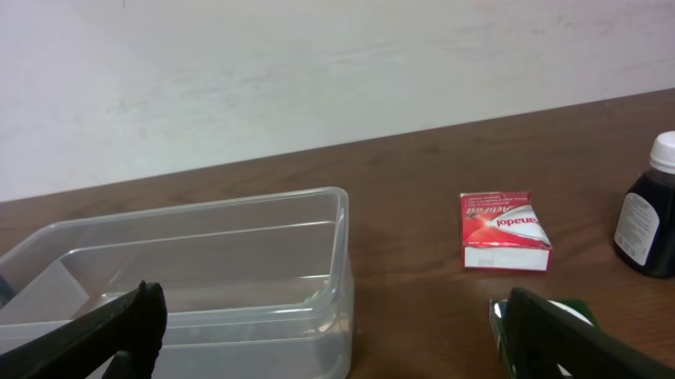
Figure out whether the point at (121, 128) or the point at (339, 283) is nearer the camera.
The point at (339, 283)
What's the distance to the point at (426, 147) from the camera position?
21.5 inches
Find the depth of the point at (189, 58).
21.8 inches
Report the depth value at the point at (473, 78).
22.1 inches
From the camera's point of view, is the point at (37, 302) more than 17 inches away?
No
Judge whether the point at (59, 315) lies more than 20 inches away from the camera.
No
